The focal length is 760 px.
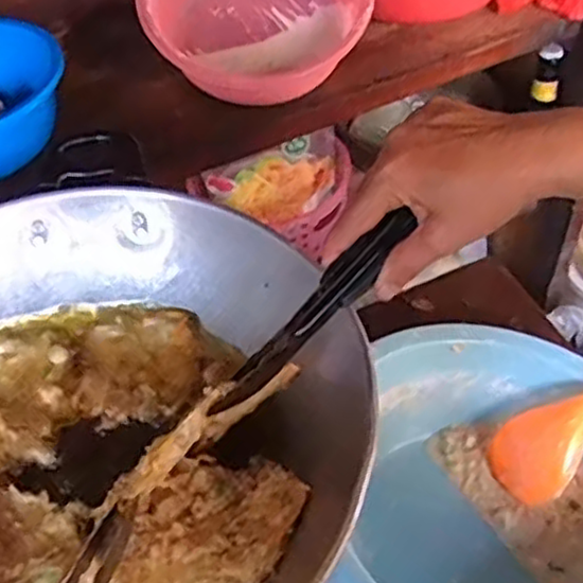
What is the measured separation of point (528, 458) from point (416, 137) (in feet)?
1.077

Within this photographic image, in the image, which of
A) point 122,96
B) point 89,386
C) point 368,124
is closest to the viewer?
point 89,386

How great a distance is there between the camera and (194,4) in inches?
33.80

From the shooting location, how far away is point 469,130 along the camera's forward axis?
39.3 cm

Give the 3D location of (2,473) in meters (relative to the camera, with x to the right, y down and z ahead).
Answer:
(-0.190, 0.120, 0.496)

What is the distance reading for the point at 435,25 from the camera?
894mm

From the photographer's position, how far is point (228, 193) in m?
1.031

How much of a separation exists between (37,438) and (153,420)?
0.079 metres

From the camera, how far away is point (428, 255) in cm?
40.0

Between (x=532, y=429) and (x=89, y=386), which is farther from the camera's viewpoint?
(x=532, y=429)

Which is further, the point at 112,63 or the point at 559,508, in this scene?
the point at 112,63

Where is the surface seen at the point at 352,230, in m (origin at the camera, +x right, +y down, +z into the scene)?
(0.034, -0.034, 0.425)

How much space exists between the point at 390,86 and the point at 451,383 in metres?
0.370

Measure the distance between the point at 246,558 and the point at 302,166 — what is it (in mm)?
709

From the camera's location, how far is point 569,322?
107.1 cm

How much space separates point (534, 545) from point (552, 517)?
0.030 meters

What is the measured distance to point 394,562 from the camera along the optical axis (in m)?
0.575

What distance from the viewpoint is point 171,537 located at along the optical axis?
0.434 m

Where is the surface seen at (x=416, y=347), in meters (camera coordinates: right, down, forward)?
(0.103, 0.046, 0.625)

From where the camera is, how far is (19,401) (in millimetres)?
528

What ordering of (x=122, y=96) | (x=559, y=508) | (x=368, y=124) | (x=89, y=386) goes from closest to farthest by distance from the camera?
1. (x=89, y=386)
2. (x=559, y=508)
3. (x=122, y=96)
4. (x=368, y=124)

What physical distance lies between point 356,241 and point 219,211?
0.154 m

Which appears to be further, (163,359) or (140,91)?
(140,91)
